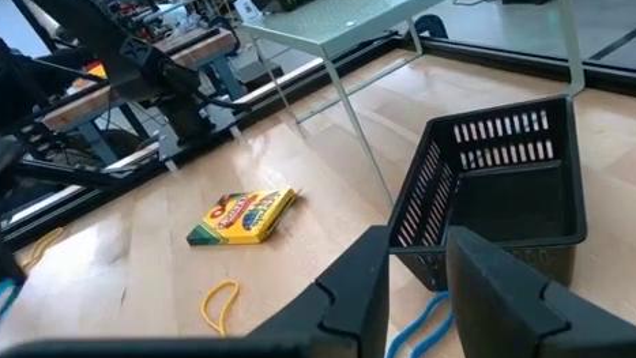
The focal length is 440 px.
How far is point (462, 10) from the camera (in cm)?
379.7
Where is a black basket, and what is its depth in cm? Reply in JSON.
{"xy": [493, 181], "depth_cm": 35.9}
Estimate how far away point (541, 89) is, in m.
0.46
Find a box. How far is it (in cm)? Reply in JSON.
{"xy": [239, 222], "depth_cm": 43.8}
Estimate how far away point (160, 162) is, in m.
0.67
